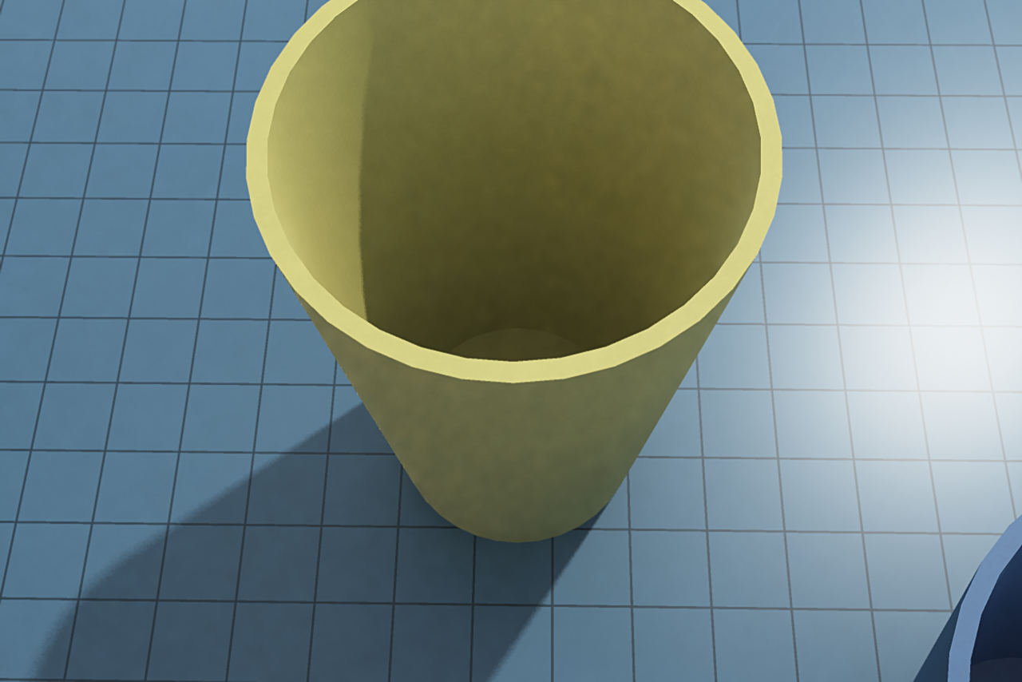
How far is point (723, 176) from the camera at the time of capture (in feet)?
0.611

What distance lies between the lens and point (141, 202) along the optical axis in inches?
11.76

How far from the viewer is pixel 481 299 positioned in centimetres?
26.5

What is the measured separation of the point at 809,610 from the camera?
0.824 ft

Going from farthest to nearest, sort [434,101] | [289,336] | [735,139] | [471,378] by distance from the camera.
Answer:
[289,336]
[434,101]
[735,139]
[471,378]

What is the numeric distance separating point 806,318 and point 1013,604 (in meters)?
0.089

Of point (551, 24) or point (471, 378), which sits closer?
point (471, 378)

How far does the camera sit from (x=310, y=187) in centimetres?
18.9

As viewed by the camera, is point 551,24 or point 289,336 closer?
point 551,24

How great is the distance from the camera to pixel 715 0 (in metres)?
0.326

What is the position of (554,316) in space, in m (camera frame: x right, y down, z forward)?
(0.010, -0.006, 0.270)

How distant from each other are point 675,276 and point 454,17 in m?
0.062

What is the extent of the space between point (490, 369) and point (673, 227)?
72 millimetres

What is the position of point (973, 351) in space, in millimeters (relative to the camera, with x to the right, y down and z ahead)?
(110, 3, 278)

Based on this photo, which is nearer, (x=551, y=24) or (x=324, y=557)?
(x=551, y=24)

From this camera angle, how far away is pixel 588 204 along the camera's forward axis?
0.232m

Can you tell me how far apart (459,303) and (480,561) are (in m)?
0.057

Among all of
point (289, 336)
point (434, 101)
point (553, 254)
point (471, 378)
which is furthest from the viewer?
point (289, 336)

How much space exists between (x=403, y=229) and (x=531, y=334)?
5.8 centimetres

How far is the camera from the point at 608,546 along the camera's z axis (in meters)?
0.258

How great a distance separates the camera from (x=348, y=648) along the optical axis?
9.79 inches

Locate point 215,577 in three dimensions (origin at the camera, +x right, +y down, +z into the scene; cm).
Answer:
(-6.5, 5.2, 25.6)

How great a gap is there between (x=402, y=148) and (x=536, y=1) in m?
0.038
